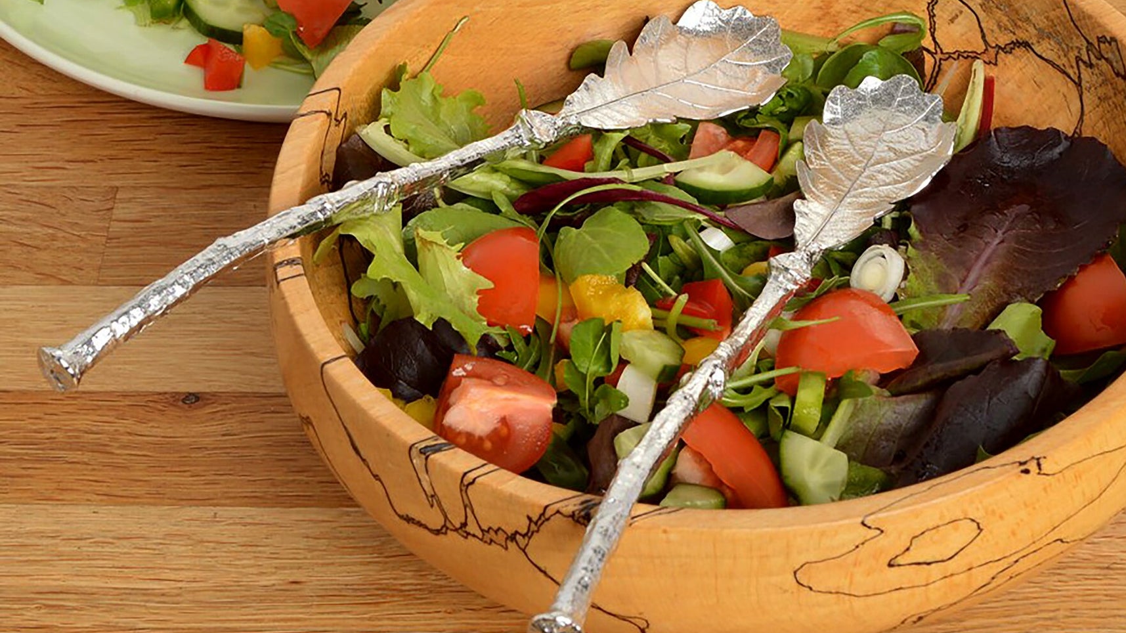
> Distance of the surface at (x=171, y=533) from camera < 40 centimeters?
No
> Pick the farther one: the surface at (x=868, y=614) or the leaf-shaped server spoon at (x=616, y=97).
The leaf-shaped server spoon at (x=616, y=97)
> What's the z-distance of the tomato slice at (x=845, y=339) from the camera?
67.6 centimeters
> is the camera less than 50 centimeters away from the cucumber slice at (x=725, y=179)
No
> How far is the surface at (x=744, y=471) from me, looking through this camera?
65.2 centimeters
